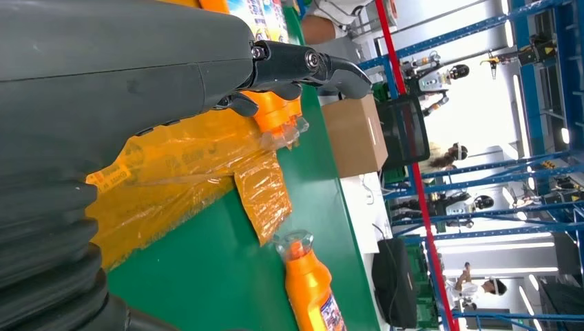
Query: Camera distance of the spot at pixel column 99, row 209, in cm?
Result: approximately 26.3cm
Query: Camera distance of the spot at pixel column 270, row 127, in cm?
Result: approximately 50.3cm
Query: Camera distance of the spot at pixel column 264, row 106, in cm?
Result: approximately 48.1cm
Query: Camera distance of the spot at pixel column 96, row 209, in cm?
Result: approximately 25.9cm
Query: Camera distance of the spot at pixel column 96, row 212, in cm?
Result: approximately 26.0cm
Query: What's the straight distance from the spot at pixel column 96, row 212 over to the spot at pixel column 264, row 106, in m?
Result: approximately 0.290m
